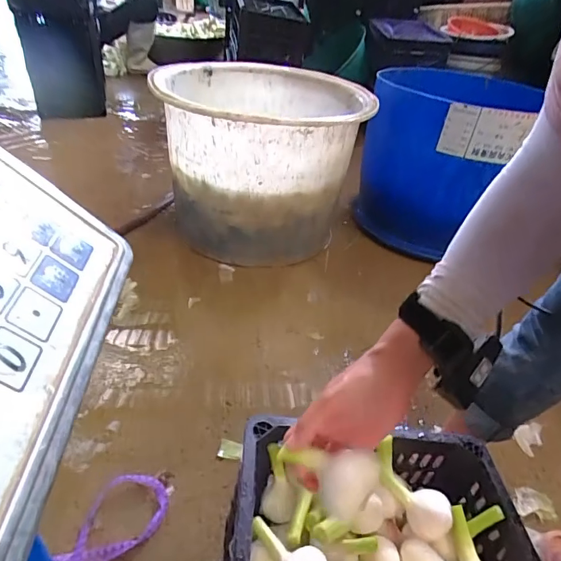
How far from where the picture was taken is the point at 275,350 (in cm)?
106.4

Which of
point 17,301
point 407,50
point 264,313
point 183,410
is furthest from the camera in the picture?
point 407,50

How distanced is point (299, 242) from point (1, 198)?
4.062 ft

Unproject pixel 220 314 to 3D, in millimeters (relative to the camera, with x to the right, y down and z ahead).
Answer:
(-154, 86, 1123)

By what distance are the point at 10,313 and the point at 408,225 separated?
1.320 meters

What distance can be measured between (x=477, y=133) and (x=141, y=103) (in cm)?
180.7

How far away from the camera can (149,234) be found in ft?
4.383

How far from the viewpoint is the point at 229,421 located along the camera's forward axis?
894 millimetres

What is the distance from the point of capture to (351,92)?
53.47 inches

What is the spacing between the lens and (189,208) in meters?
1.273

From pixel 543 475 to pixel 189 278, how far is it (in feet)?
3.080

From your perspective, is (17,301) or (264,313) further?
(264,313)

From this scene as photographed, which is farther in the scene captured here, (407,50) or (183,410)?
(407,50)

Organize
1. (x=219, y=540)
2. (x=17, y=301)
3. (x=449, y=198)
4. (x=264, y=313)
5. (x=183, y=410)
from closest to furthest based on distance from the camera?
(x=17, y=301), (x=219, y=540), (x=183, y=410), (x=264, y=313), (x=449, y=198)

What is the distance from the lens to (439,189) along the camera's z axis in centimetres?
129.6

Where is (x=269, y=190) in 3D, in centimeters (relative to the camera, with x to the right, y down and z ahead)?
(-2.9, -23.3, 113.7)

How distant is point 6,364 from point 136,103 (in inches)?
99.64

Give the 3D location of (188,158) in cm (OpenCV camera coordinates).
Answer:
(-24.6, -32.6, 117.6)

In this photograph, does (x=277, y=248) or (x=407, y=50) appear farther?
(x=407, y=50)

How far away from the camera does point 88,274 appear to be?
0.206m

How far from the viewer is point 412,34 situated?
6.493ft

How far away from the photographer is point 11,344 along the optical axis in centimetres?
15.3

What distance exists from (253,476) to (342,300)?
79.2 cm
